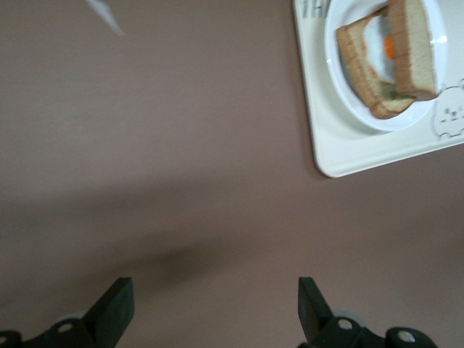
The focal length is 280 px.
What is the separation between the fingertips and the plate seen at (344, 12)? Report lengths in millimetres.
Around 393 millimetres
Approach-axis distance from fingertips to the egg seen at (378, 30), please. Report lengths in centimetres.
Around 22.3 centimetres
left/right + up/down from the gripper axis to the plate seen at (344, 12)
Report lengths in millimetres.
160 millimetres to the right and 267 millimetres up
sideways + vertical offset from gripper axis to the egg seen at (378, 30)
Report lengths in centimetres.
19.9 centimetres to the right and 23.6 centimetres up
